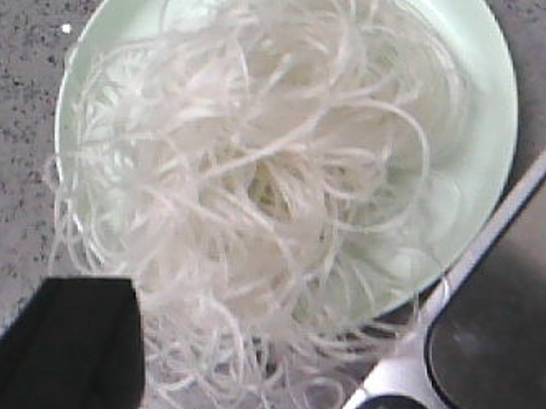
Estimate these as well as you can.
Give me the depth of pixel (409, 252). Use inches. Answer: 12.0in, roughly.
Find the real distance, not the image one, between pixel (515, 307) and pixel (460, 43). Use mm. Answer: Roughly 111mm.
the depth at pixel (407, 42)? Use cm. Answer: Looks like 30.2cm.
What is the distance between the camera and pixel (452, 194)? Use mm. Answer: I'd estimate 313mm.
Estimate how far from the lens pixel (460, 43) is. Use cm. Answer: Somewhere near 32.5cm.
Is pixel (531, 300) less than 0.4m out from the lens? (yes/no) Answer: yes
